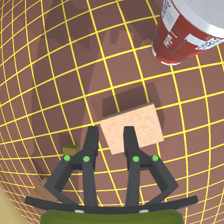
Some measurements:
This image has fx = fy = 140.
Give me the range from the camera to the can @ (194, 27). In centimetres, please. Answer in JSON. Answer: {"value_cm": 5.4}
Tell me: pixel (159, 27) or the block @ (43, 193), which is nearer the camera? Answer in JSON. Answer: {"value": "pixel (159, 27)"}
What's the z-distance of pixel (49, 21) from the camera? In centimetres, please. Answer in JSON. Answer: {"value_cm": 19.4}
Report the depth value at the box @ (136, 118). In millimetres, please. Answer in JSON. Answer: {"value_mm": 177}
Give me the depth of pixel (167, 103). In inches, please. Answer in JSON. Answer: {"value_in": 7.3}
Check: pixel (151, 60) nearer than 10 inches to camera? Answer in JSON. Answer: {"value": true}
